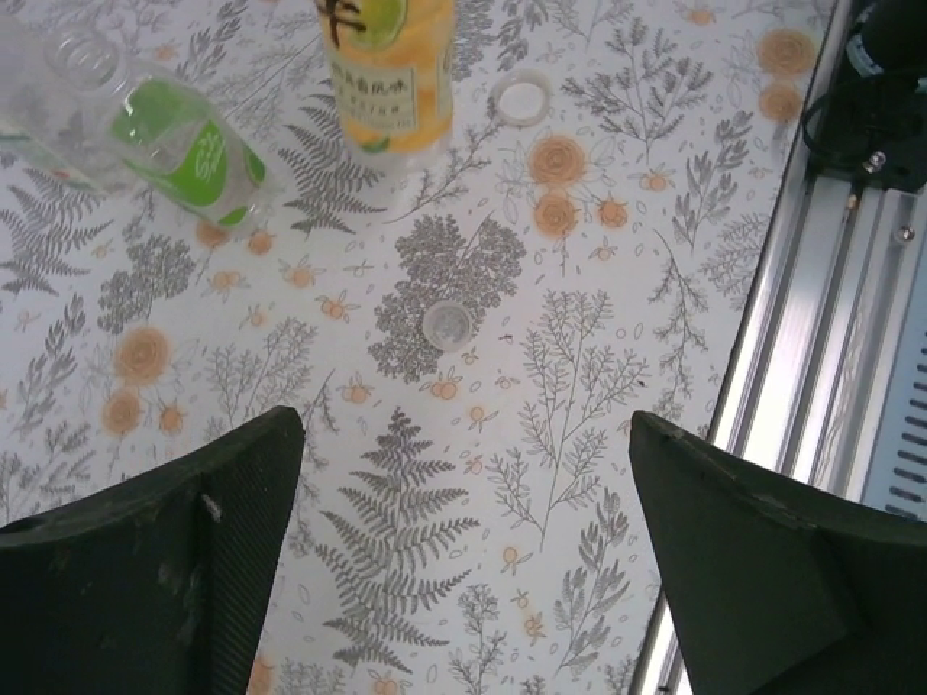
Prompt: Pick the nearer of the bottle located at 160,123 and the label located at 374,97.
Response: The label.

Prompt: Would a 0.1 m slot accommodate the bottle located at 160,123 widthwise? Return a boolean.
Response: True

